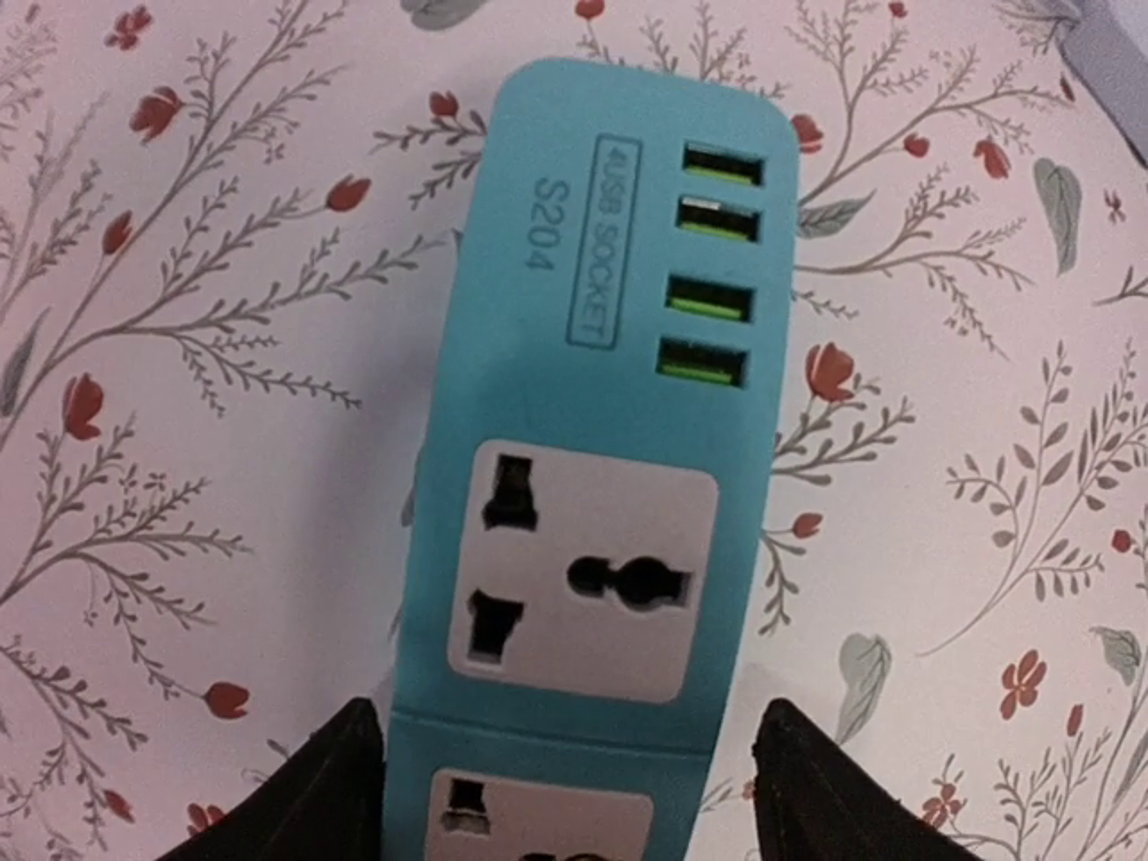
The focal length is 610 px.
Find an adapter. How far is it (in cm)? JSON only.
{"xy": [596, 465], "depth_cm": 8.2}
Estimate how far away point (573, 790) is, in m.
0.078
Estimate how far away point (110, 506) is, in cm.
11.1
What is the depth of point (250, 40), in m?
0.117
